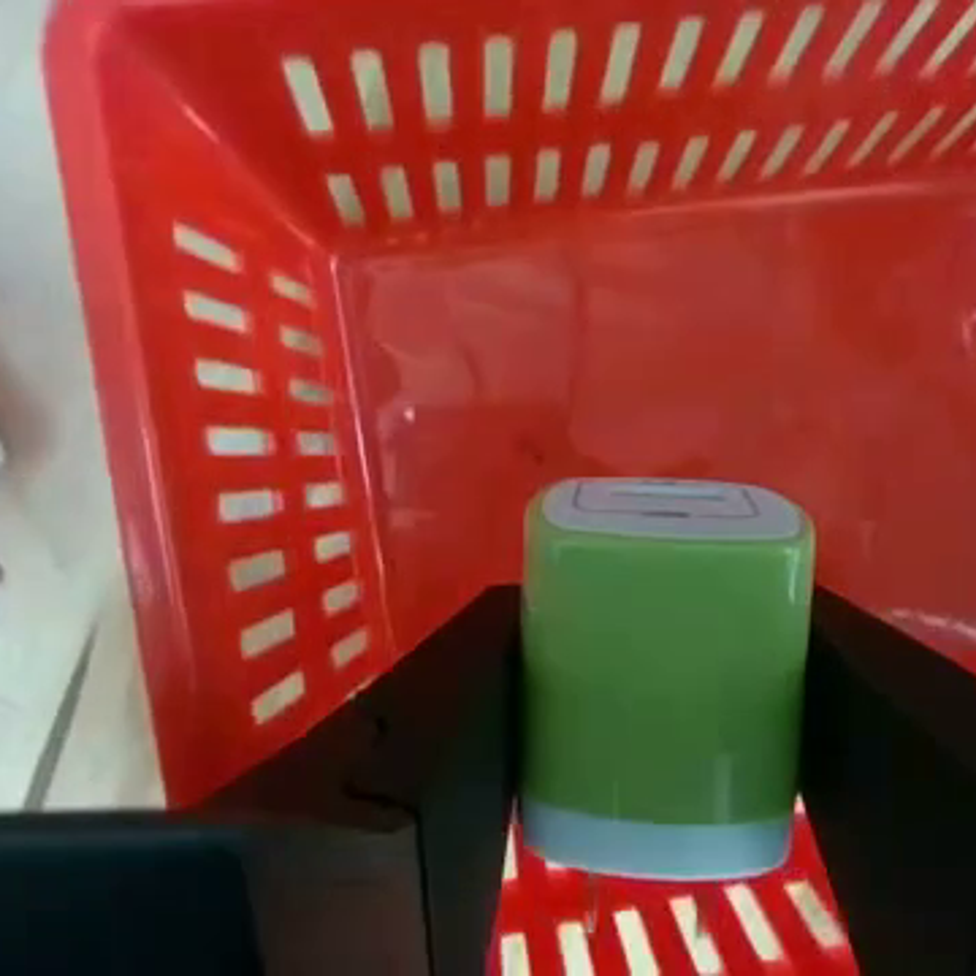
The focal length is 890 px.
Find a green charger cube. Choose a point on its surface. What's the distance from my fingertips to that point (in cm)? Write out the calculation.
Where the fingertips would meet: pixel (674, 637), depth ≈ 10.9 cm
Green charger cube: pixel (671, 559), depth ≈ 8.7 cm
Forward = object depth - fingertip depth = 8.7 - 10.9 = -2.2 cm
Right of the fingertips ≈ -0.2 cm
Down from the fingertips ≈ -1.1 cm
Distance = √(forward² + right² + down²) = √((-2.2)² + (-0.2)² + (-1.1)²) = 2.5 cm
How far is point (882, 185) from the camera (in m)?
0.141
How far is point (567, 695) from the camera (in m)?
0.089
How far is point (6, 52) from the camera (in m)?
0.129
